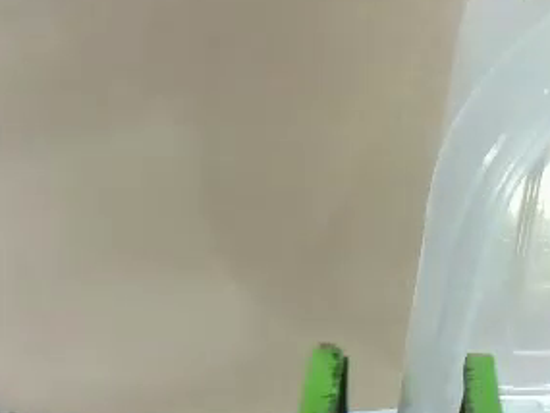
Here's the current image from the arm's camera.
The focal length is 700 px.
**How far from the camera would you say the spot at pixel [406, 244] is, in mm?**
208 millimetres

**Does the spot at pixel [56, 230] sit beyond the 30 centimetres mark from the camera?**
No

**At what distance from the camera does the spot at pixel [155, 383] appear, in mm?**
248 millimetres

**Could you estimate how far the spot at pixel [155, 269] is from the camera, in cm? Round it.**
22 centimetres

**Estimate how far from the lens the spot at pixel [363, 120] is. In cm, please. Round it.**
19 centimetres

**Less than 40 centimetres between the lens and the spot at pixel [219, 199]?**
Yes

